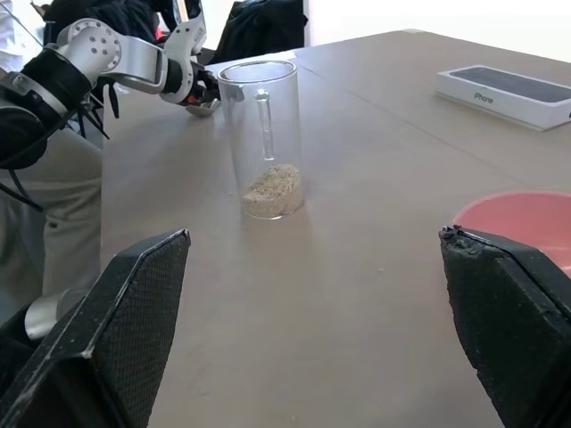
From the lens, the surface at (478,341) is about 8 centimeters away.
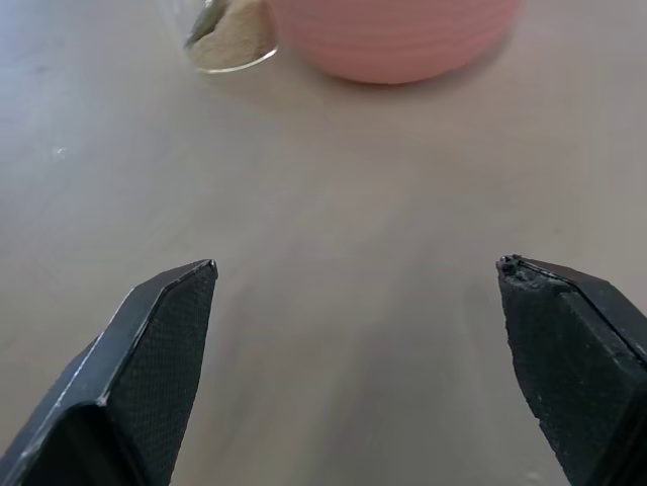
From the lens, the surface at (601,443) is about 6 centimeters away.
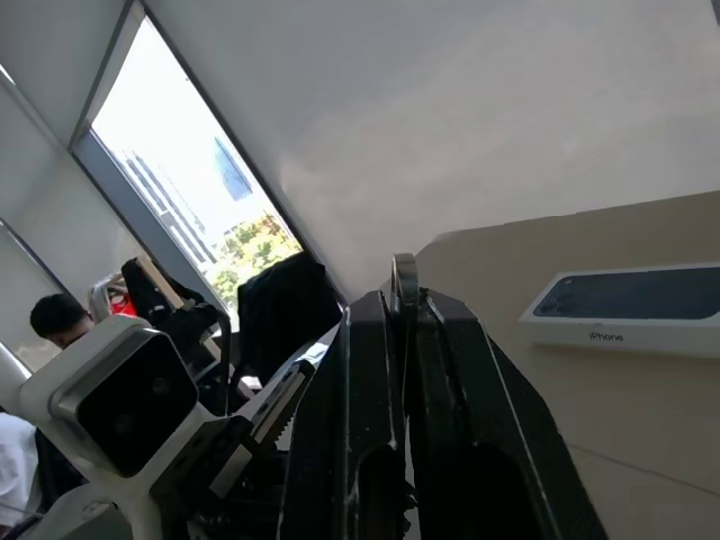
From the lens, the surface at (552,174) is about 87 centimeters away.
